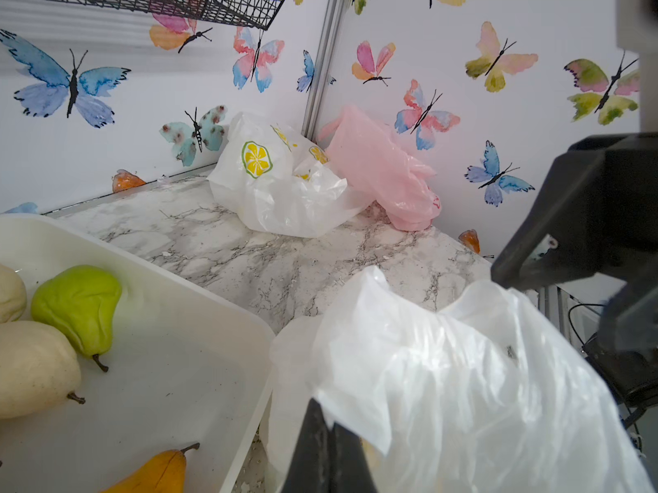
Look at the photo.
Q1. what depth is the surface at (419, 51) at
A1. approx. 64.6 cm

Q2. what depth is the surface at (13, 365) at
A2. approx. 20.8 cm

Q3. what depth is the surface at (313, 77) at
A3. approx. 77.2 cm

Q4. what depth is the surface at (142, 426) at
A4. approx. 25.8 cm

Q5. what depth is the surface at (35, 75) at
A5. approx. 33.3 cm

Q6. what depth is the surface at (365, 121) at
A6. approx. 52.7 cm

